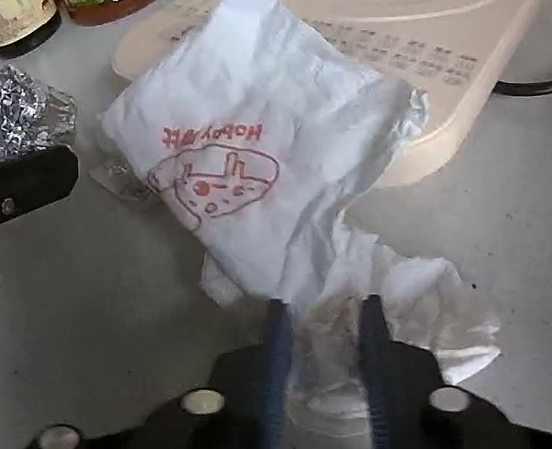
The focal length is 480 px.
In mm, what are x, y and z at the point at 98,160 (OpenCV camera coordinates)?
(-81, -28, 207)

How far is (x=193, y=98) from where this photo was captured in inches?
5.69

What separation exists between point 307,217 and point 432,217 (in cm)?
5.1

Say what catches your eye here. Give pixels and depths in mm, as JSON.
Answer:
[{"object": "tissue", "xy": [403, 304], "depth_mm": 128}, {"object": "printed bag", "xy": [255, 136], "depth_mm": 140}]

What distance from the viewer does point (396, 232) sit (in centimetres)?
15.6

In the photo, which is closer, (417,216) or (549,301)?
(549,301)

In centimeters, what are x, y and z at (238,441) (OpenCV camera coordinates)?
(-0.7, 3.6, 7.4)

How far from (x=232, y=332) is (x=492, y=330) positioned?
77mm

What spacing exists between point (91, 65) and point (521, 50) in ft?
0.797

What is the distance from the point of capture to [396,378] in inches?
3.45

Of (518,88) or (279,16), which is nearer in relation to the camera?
(279,16)

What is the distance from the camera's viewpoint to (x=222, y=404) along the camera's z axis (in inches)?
3.18

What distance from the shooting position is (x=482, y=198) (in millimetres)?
157

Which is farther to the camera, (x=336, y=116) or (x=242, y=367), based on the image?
(x=336, y=116)

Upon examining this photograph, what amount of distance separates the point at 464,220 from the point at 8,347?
17.0cm

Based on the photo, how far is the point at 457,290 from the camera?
0.131 metres

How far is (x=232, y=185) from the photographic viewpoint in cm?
13.7

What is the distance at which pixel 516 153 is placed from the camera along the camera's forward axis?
16.6 centimetres
